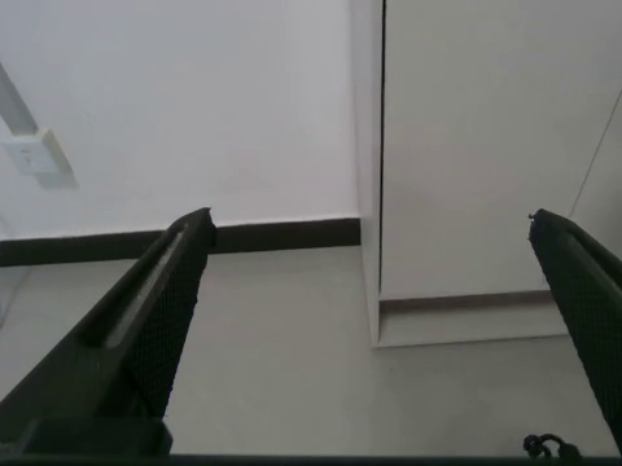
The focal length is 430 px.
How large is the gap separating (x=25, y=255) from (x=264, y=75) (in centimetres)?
56.0

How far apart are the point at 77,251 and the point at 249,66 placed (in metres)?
0.471

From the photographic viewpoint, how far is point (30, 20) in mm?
560

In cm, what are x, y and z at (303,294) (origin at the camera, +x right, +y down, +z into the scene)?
(-1.1, 10.2, 70.7)

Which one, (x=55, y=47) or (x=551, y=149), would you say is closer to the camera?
(x=551, y=149)

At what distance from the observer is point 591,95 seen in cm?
36.2

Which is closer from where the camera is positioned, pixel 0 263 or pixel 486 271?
pixel 486 271

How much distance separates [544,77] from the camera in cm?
35.2

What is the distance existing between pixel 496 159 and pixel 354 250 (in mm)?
388

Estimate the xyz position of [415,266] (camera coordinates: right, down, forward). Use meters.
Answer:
(0.126, 0.040, 0.502)

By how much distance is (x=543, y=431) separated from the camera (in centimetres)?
51.6

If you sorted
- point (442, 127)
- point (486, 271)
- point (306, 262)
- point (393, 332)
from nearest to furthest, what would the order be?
point (442, 127), point (486, 271), point (393, 332), point (306, 262)

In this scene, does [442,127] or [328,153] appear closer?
[442,127]

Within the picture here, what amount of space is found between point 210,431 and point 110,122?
1.515ft

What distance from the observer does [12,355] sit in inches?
26.96

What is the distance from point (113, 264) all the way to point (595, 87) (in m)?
0.776

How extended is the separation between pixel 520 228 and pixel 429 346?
0.242 m

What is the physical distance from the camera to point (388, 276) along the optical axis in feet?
1.684

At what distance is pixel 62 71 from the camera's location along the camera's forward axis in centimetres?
59.9

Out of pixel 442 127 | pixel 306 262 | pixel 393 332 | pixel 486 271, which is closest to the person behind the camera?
pixel 442 127

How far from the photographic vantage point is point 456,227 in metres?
0.462

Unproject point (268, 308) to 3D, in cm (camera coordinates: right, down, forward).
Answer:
(-6.7, 12.4, 69.5)

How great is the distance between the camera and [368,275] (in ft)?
1.973
